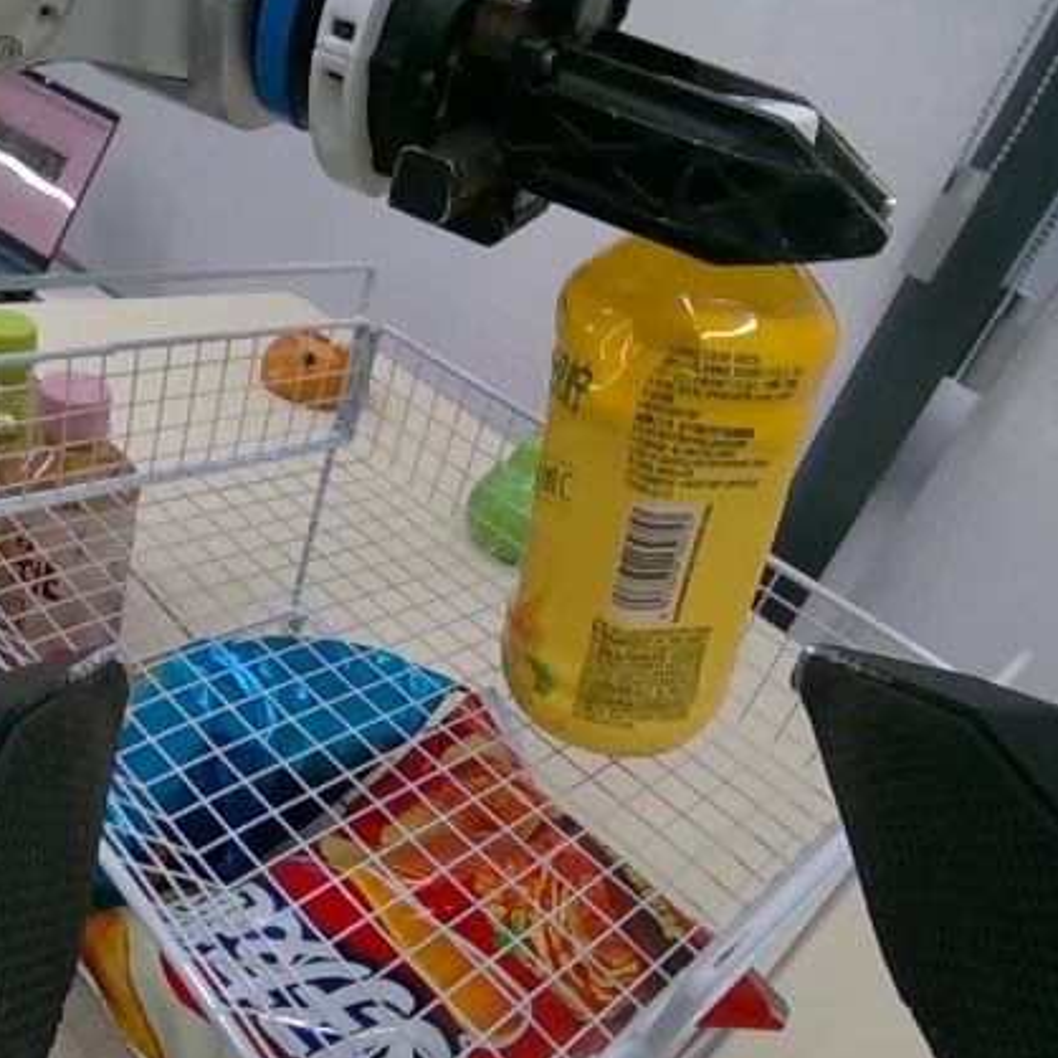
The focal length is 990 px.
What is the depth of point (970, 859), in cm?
7.5
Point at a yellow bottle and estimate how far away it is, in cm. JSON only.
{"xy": [689, 365], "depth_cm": 19.5}
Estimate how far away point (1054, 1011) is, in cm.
6.6
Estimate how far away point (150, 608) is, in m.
0.52
